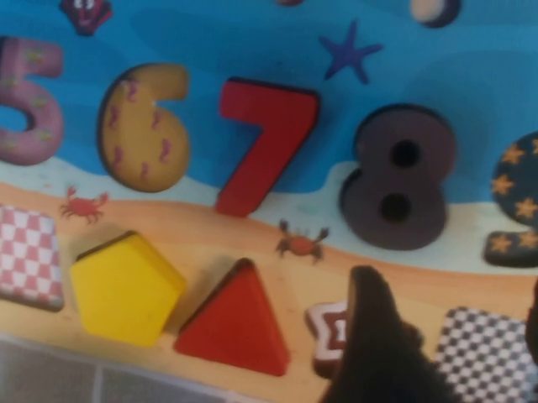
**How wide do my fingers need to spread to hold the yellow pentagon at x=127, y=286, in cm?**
3.5 cm

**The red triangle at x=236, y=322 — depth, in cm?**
16.0 cm

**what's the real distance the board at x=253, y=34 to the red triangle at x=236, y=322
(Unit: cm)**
8.7 cm

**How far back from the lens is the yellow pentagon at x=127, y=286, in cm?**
16.0 cm

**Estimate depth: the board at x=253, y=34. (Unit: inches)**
5.6 in

